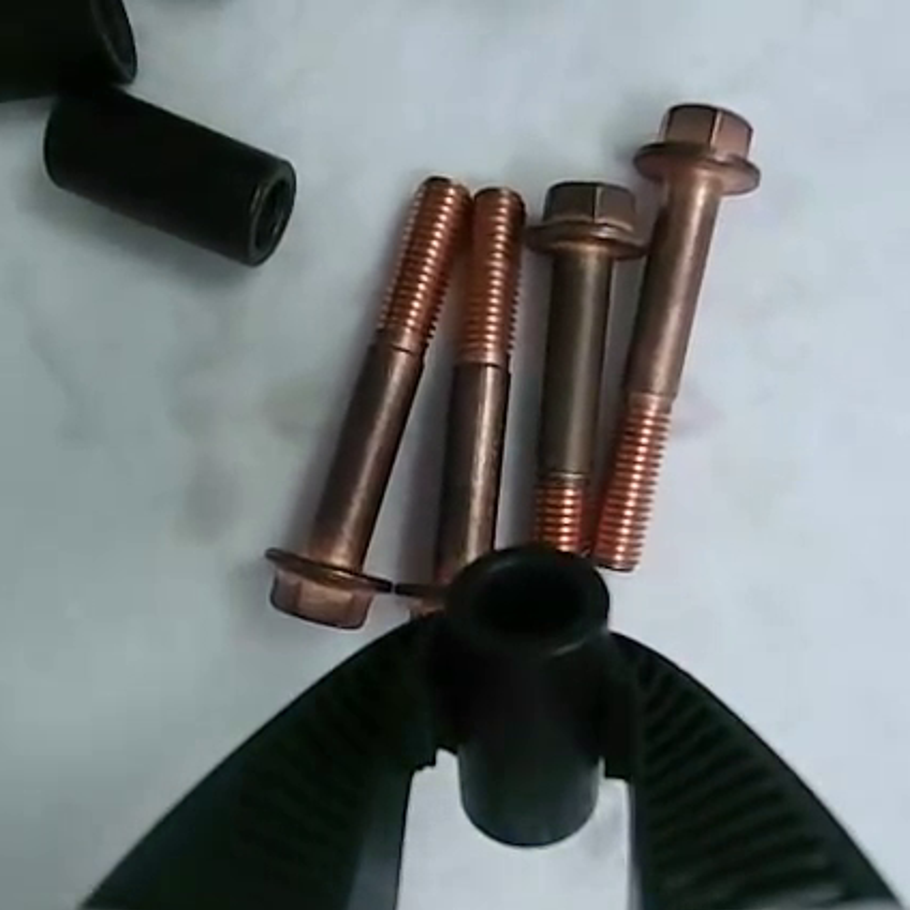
The real-world width of the held sleeve is close to two centimetres.
The camera is separated from the held sleeve by twelve centimetres.
